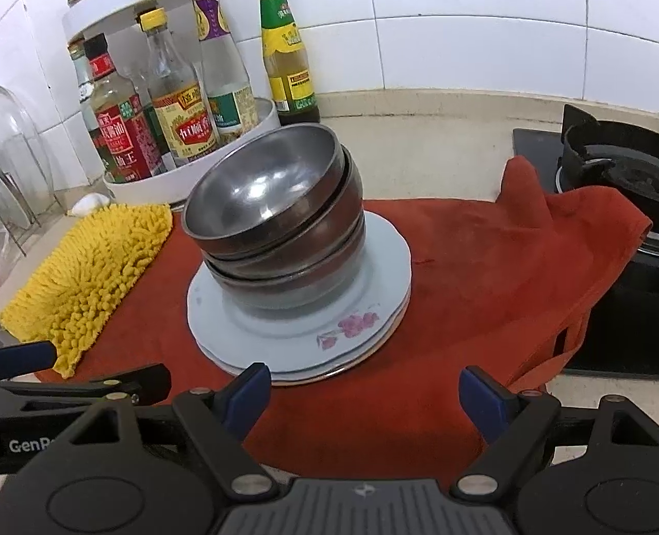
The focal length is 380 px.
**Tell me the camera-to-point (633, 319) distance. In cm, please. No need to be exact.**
22

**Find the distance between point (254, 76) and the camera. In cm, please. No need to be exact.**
64

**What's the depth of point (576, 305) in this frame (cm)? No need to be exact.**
22

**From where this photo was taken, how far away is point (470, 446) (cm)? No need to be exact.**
19

